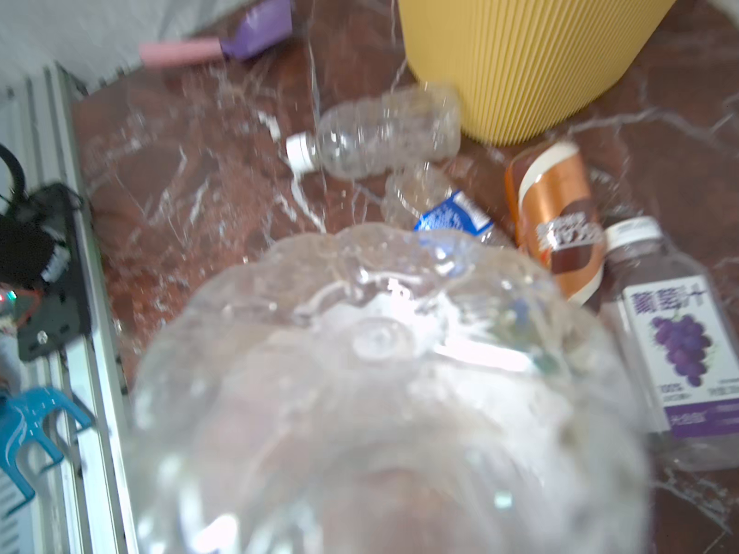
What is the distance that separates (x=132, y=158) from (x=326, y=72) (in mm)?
259

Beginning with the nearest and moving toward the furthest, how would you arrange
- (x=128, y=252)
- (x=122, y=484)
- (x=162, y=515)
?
1. (x=162, y=515)
2. (x=122, y=484)
3. (x=128, y=252)

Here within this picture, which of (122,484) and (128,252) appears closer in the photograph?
(122,484)

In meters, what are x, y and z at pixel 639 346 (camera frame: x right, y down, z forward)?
(0.184, 0.045, 0.202)

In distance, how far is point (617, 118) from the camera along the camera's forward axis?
0.964 feet

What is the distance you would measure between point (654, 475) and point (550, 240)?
17.3cm

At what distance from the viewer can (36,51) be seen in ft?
1.56

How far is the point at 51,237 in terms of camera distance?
0.36 meters

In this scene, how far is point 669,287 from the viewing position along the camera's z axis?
205 millimetres

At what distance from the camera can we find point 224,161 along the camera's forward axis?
1.223ft

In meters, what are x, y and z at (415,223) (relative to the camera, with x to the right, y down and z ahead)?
(0.038, -0.040, 0.251)

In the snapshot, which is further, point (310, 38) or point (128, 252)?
point (310, 38)

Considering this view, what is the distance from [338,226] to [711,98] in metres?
0.38

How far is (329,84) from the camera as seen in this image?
37.8 cm

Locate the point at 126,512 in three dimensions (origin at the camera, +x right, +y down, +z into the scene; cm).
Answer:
(-20.8, 19.0, 27.8)

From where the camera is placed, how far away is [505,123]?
0.29m

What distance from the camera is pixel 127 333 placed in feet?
1.08

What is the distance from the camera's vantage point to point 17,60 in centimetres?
47.4

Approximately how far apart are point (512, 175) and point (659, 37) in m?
0.25

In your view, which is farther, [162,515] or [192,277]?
[192,277]

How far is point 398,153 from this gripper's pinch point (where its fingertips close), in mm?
243

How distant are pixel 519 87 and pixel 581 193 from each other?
0.10m

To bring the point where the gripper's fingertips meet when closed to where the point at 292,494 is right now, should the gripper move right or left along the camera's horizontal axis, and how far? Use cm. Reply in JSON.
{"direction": "left", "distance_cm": 2.4}

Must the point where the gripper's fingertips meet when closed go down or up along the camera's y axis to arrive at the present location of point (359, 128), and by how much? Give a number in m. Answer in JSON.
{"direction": "up", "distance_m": 0.176}

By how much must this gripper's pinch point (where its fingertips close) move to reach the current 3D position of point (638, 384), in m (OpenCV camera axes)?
(0.178, 0.017, 0.107)

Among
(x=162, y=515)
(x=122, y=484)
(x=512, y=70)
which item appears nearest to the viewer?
(x=162, y=515)

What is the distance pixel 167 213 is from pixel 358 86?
25.7cm
